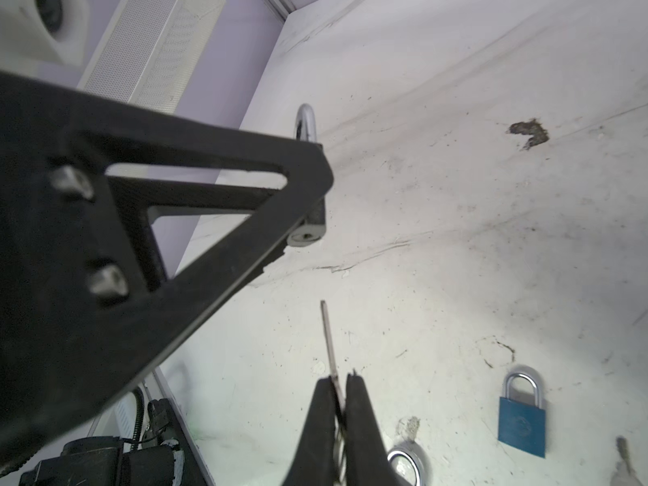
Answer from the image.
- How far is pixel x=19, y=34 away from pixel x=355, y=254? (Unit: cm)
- 25.5 cm or so.
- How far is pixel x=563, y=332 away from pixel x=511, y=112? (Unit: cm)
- 17.4 cm or so.
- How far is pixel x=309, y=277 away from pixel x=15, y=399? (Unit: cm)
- 28.8 cm or so.
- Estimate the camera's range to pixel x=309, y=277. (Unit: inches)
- 13.0 in.
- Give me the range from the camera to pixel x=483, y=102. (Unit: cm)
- 25.1 cm or so.
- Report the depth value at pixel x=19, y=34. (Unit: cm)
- About 8.6 cm.
